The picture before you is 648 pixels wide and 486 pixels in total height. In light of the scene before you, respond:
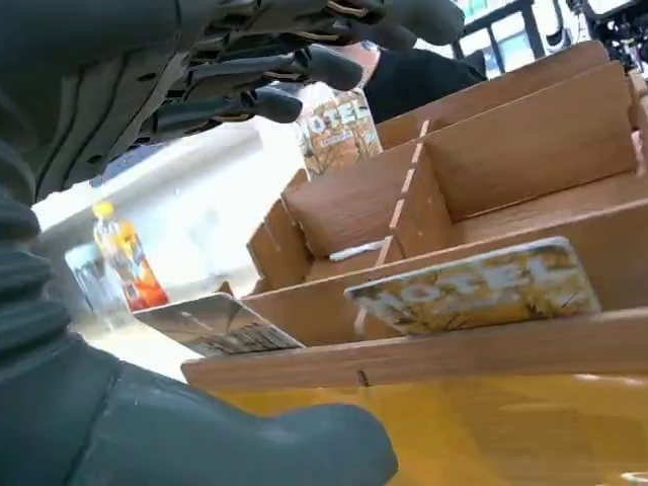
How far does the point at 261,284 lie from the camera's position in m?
0.277

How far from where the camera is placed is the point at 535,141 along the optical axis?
22.0 centimetres

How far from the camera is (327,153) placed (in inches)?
10.98

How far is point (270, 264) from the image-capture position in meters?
0.284

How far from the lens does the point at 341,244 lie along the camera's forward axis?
297 mm

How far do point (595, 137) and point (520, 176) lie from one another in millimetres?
40

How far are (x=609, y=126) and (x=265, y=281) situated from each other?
208mm

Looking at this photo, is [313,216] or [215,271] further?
[215,271]

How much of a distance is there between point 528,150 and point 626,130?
0.046m

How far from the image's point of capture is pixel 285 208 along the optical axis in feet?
0.991

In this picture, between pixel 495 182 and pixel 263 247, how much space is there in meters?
0.146

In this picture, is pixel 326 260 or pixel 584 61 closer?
pixel 584 61

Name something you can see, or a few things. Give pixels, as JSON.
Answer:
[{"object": "box", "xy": [531, 344]}]

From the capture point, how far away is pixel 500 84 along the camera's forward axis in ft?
0.789

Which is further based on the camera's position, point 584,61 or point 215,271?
point 215,271

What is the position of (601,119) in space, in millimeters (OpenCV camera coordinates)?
(137, -61, 203)

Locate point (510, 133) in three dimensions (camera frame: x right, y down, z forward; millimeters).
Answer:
(99, -58, 223)

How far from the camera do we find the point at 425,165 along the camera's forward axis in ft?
0.788
